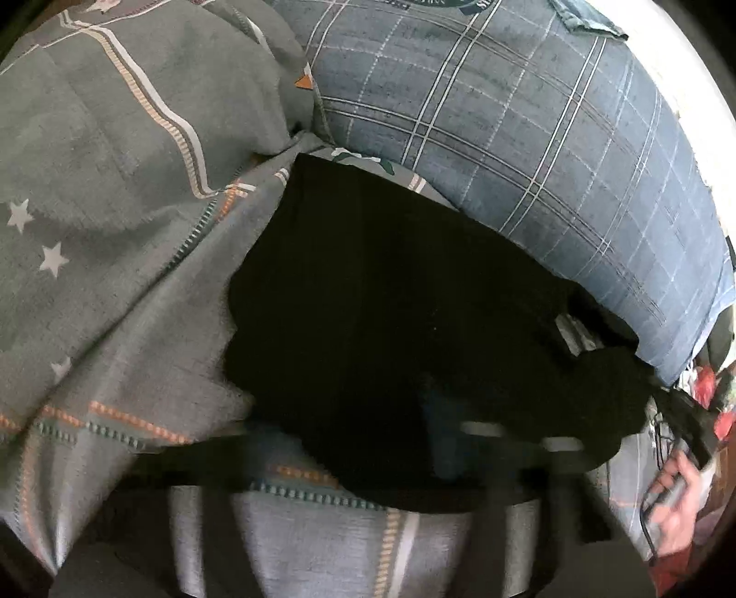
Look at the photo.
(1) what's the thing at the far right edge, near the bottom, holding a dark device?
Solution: a person's hand
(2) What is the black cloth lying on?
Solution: a grey patterned bedspread
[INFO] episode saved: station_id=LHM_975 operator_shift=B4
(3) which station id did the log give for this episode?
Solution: The log gives the station id as LHM_975.
(4) Depth of pixel [436, 124] minus depth of pixel [243, 90]?
Solution: 9.1 cm
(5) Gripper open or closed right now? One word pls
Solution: Open
(6) The pillow @ [529, 151] closer than the bedspread @ [138, 285]?
Solution: no
